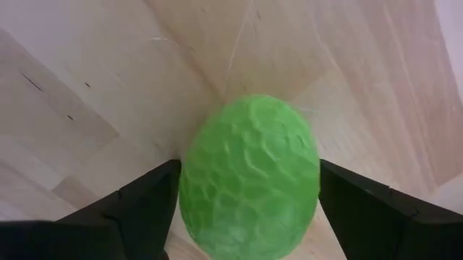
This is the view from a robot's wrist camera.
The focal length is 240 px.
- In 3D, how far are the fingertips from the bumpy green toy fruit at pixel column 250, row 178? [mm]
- 31 mm
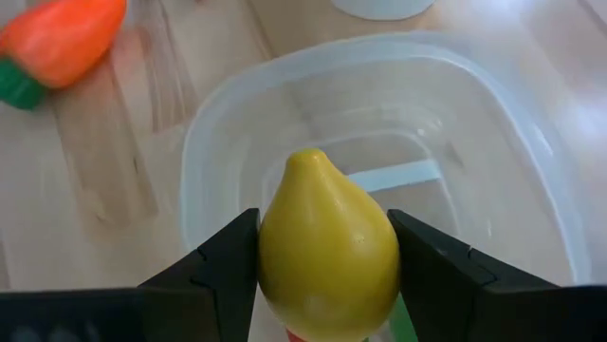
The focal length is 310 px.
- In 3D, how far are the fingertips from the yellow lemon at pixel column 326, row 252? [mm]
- 31 mm
